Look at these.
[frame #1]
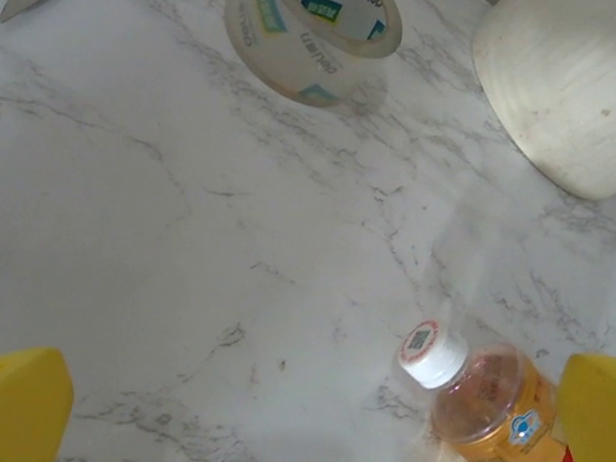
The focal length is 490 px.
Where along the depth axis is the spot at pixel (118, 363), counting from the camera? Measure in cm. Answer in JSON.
{"value_cm": 18.6}
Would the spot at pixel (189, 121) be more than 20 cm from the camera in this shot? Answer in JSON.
{"value": true}
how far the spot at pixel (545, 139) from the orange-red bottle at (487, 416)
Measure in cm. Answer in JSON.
{"value_cm": 27.6}
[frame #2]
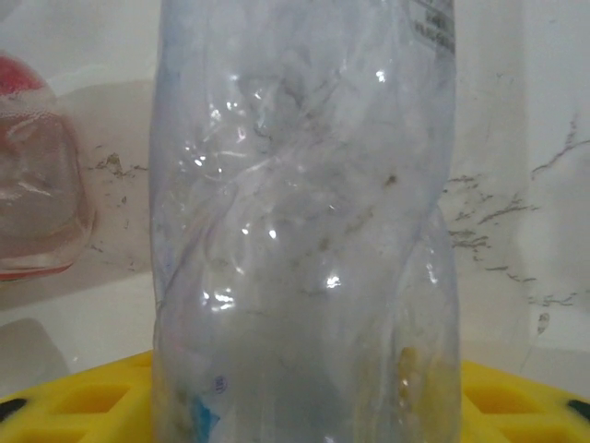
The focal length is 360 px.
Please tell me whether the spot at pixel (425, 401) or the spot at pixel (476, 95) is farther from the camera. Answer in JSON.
{"value": "spot at pixel (476, 95)"}
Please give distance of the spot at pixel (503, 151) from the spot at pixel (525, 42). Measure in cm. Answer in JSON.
{"value_cm": 3.0}
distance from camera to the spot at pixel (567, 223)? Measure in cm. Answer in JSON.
{"value_cm": 9.1}
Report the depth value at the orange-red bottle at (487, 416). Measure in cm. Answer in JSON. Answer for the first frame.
{"value_cm": 21.9}
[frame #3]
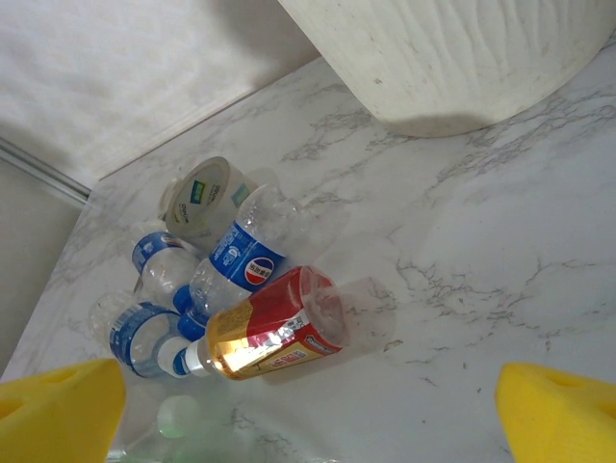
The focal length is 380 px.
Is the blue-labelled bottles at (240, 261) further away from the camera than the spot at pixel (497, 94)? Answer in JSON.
{"value": true}
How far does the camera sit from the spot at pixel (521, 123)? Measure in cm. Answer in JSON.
{"value_cm": 28.0}
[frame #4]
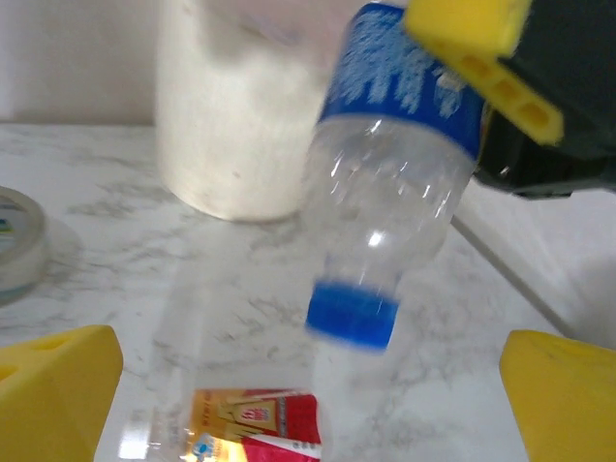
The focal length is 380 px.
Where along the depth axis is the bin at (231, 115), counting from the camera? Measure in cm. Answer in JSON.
{"value_cm": 37.1}
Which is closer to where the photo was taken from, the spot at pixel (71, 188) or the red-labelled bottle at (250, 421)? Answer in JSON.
{"value": "red-labelled bottle at (250, 421)"}
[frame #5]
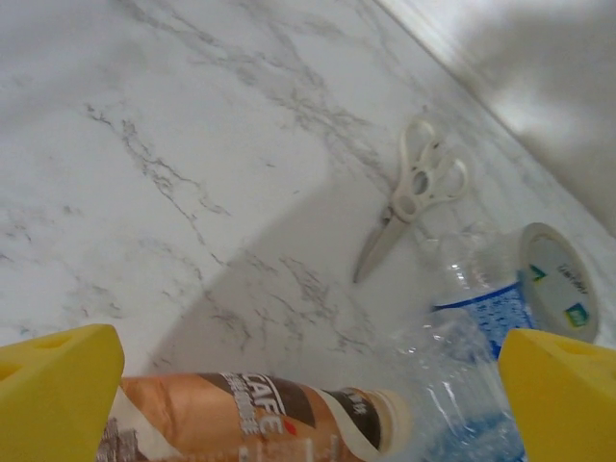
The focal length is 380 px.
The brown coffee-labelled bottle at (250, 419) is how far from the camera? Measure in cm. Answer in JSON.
{"value_cm": 13.8}
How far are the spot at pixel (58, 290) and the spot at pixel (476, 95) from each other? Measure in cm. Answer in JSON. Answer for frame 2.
{"value_cm": 13.4}
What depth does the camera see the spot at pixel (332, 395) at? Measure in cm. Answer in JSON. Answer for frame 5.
{"value_cm": 18.2}
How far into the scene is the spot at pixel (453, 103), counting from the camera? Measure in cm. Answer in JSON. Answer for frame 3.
{"value_cm": 27.9}
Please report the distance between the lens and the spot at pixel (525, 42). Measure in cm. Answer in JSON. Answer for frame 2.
{"value_cm": 9.5}
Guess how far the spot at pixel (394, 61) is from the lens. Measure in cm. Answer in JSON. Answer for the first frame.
{"value_cm": 37.5}
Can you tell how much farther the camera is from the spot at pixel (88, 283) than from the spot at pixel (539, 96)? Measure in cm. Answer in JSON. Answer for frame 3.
{"value_cm": 32.0}
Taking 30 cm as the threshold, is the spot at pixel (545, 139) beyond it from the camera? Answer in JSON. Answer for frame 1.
{"value": true}
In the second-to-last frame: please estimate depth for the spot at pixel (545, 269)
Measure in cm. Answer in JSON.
{"value_cm": 59.3}
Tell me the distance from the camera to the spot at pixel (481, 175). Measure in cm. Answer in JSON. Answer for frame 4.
{"value_cm": 17.8}
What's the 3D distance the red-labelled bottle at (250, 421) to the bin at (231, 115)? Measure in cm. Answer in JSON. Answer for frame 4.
{"value_cm": 27.0}
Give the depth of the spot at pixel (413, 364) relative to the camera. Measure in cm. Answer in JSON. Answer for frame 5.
{"value_cm": 25.4}
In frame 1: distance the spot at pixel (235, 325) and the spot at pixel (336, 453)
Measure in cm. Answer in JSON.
{"value_cm": 7.4}
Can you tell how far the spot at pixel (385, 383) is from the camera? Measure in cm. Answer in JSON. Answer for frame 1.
{"value_cm": 25.0}
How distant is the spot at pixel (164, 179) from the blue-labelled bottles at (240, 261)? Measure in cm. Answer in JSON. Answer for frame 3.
{"value_cm": 35.9}
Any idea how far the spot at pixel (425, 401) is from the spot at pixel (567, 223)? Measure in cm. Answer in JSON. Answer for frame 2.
{"value_cm": 5.9}
